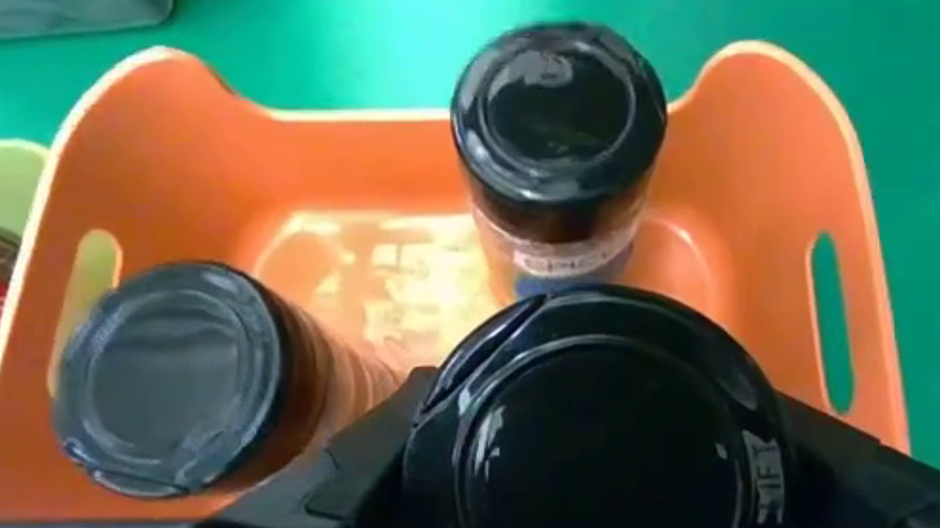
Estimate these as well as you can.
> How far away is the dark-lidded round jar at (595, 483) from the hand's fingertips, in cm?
Around 4.2 centimeters, I'd say.
